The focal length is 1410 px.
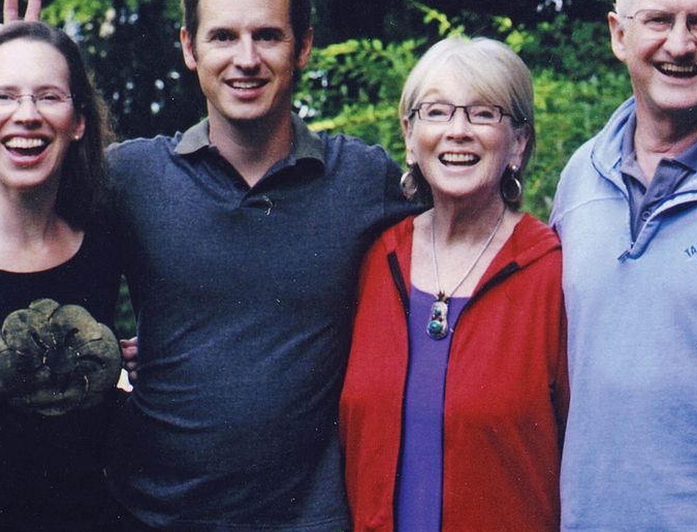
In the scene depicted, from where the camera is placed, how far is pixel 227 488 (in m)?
3.32

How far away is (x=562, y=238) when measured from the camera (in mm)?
3402

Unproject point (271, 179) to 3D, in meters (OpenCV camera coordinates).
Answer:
(-0.19, -0.21, 3.43)

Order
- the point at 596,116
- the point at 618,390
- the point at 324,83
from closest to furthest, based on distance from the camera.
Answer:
the point at 618,390, the point at 596,116, the point at 324,83

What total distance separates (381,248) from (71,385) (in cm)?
83

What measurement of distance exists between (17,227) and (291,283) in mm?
654

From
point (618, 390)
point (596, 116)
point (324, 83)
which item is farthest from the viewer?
point (324, 83)

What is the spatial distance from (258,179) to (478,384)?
761 millimetres

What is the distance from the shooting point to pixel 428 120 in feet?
11.1

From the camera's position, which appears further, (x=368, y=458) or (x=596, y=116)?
(x=596, y=116)

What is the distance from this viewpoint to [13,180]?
123 inches

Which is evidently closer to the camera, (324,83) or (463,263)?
(463,263)

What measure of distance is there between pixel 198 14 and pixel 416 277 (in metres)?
0.85

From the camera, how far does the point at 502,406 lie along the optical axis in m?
3.16

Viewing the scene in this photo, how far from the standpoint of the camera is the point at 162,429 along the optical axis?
3.36 meters

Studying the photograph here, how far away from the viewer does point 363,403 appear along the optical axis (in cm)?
328

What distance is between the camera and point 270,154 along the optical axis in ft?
11.4

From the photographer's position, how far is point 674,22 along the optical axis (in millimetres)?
3146

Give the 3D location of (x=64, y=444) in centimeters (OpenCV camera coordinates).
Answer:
(-62, 39, 310)

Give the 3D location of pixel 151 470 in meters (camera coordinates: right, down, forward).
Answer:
(-0.47, 0.49, 3.39)

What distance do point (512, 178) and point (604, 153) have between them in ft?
0.78

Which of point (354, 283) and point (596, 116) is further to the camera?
point (596, 116)

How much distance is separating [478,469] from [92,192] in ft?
3.65
